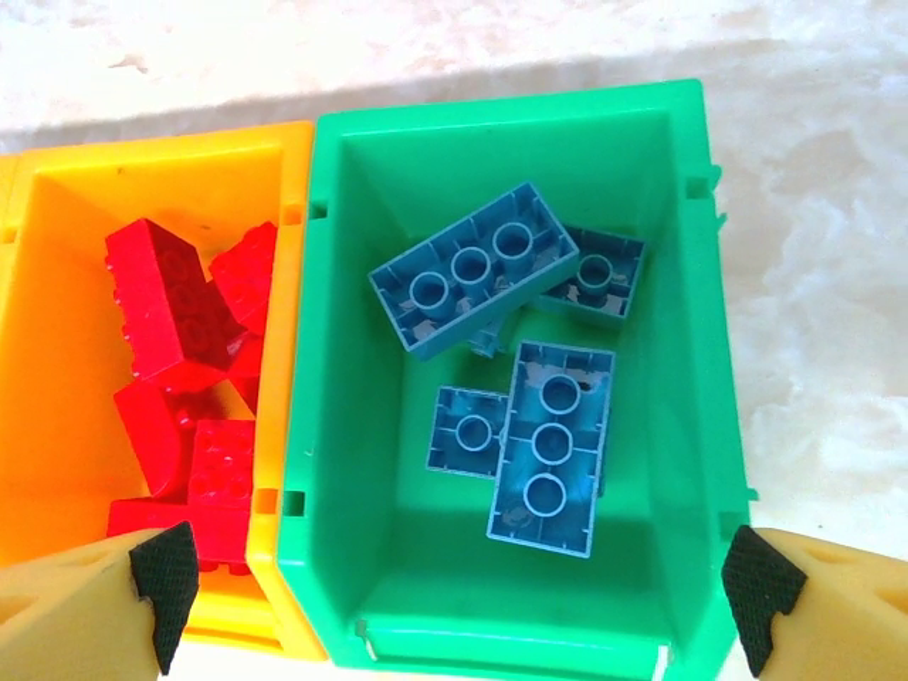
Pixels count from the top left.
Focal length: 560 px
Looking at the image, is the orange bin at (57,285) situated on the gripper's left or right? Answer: left
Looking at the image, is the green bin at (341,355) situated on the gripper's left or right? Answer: left
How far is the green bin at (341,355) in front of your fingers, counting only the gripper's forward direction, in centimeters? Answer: 8.7
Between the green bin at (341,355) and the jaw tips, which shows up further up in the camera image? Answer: The green bin at (341,355).
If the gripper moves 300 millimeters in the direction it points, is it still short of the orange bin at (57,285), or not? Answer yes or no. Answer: No.
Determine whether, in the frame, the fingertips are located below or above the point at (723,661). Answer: Above.
